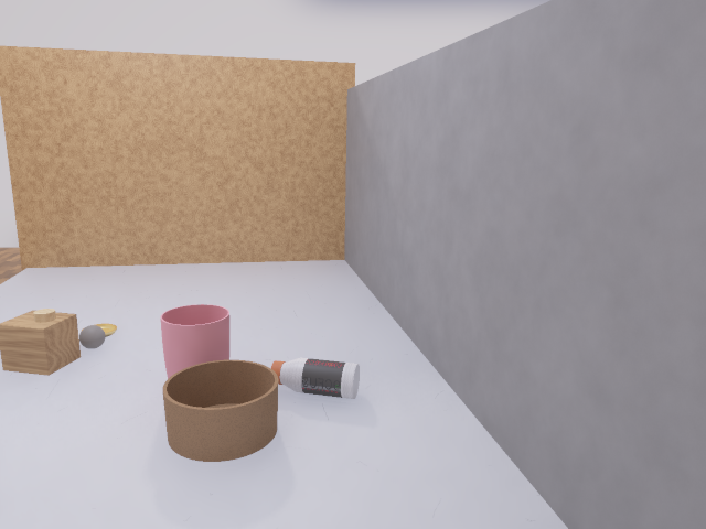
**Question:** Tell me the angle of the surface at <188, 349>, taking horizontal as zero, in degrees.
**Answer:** Roughly 88 deg.

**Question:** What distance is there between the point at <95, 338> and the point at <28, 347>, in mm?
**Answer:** Roughly 98 mm.

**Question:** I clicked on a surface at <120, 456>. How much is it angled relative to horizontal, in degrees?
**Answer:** Roughly 0 deg.

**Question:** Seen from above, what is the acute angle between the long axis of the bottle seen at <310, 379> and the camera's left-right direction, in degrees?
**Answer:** Roughly 12 deg.

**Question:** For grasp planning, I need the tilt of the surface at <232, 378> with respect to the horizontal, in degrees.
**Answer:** Roughly 88 deg.

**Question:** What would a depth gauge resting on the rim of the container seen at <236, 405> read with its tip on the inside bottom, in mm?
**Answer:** Roughly 56 mm.

